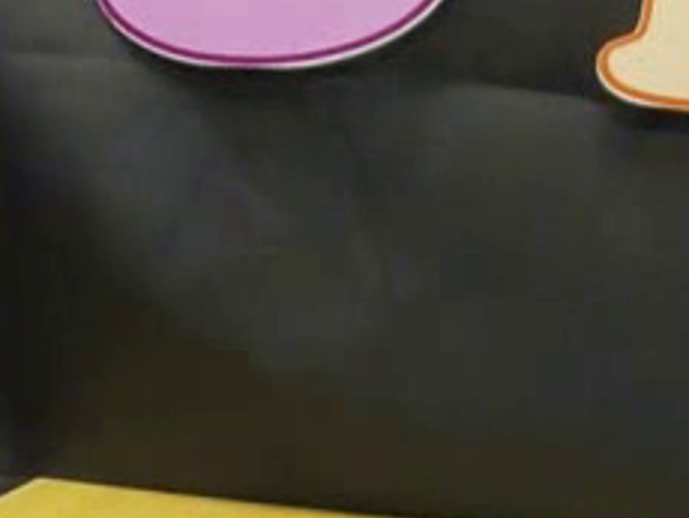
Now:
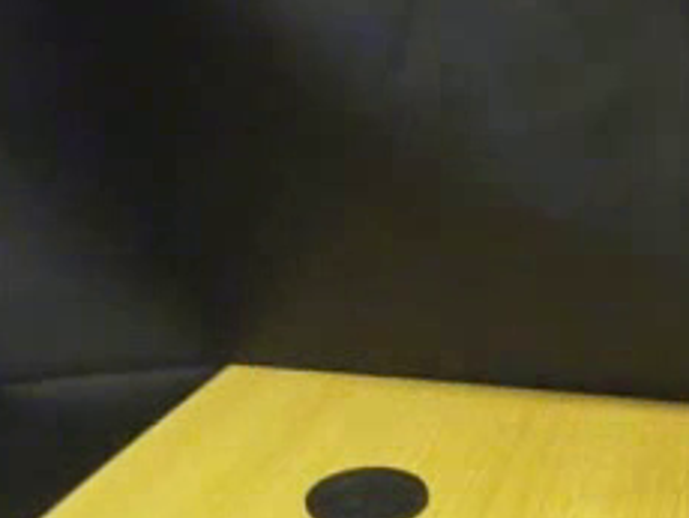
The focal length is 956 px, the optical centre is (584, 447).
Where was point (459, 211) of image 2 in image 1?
[208, 361]
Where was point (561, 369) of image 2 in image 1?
[279, 483]
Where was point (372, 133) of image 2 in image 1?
[152, 301]
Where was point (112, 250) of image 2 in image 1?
out of view
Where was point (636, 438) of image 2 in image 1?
out of view
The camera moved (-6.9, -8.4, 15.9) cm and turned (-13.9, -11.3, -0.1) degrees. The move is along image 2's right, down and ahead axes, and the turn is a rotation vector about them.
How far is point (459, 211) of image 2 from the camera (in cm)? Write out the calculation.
Same point in image 1: (208, 361)
Lens distortion: too large to triangulate
Depth by eye ≈ 44.1 cm
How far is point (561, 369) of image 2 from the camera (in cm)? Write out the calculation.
Same point in image 1: (279, 483)
Lens distortion: too large to triangulate
Depth by eye ≈ 48.7 cm
